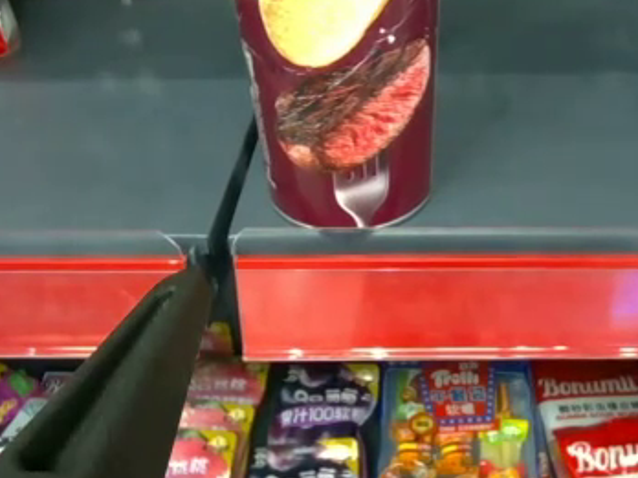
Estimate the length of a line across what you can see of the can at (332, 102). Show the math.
Actual span: about 6.1 cm
Opposite edges: (253, 102), (433, 102)
Apparent span = 433 - 253 = 180 px
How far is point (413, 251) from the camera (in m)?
0.230
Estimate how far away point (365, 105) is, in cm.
19.3
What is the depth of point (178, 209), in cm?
24.3
